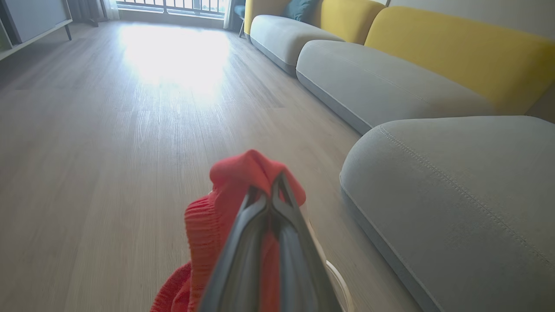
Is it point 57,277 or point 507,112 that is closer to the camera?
point 57,277

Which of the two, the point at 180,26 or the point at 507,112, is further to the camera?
the point at 180,26

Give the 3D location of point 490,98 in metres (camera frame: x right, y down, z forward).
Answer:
(1.064, -0.255, 1.001)

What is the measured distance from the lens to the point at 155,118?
102.2 centimetres

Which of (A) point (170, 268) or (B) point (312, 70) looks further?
(B) point (312, 70)

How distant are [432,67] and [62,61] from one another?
2.413 metres

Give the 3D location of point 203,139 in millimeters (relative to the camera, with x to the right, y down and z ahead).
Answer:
(-327, -48, 952)

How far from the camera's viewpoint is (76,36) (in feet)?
6.151

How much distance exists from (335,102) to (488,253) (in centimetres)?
105.4

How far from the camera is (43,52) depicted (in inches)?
58.20

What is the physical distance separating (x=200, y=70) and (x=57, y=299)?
4.991 feet

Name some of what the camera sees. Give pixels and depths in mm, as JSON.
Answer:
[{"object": "seat", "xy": [455, 208], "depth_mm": 401}]

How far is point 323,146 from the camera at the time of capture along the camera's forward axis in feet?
3.456

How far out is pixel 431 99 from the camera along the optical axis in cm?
83.5

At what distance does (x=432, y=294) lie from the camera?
1.438 ft

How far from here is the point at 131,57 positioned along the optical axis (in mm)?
1626

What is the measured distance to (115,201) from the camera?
2.099ft

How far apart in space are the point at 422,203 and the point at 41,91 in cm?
172.3
